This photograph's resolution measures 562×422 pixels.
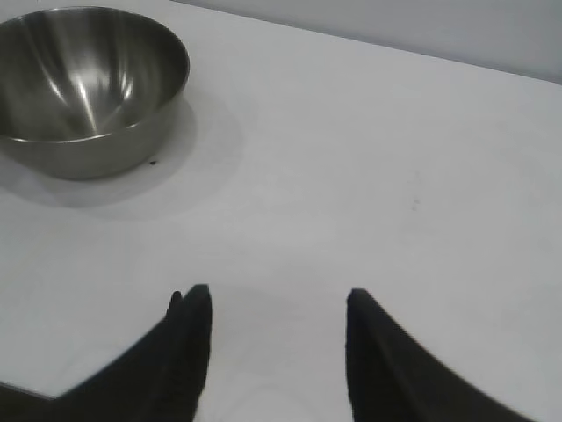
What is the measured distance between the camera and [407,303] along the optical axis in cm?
32.9

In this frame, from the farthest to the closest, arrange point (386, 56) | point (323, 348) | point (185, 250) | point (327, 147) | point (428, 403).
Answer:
point (386, 56), point (327, 147), point (185, 250), point (323, 348), point (428, 403)

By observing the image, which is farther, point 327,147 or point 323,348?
point 327,147

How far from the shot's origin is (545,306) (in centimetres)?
33.7

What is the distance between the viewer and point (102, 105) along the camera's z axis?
0.425 meters

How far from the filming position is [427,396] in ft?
0.243

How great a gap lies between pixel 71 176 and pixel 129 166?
44 mm

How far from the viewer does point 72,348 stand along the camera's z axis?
0.290 metres

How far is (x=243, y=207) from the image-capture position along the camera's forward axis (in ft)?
1.227

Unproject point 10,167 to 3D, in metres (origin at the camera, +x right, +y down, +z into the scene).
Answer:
(-0.230, -0.028, 0.382)

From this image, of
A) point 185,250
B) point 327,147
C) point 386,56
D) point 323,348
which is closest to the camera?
point 323,348

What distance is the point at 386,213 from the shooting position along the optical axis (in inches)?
15.06

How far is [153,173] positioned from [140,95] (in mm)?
86

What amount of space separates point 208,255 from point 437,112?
290 millimetres

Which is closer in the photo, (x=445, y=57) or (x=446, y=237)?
(x=446, y=237)

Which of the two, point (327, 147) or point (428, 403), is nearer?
point (428, 403)

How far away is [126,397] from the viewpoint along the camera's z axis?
70 millimetres

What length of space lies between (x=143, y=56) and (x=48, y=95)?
92mm

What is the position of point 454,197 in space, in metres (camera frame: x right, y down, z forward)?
(0.151, -0.004, 0.401)

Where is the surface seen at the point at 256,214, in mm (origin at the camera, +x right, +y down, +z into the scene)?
(-22, 11, 370)

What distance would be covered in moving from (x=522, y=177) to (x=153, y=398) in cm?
43.2

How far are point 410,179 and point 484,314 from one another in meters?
0.133

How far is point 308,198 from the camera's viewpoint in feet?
1.268
